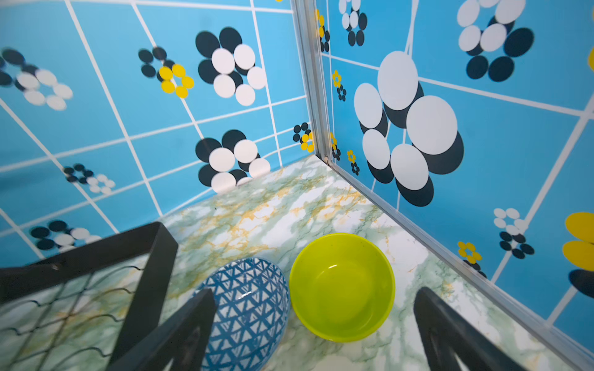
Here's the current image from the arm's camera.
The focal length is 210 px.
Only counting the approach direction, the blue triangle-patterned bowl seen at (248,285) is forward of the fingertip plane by 4.9 in.
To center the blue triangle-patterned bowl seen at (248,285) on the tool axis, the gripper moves 3.2 in to the left and 5.8 in down.
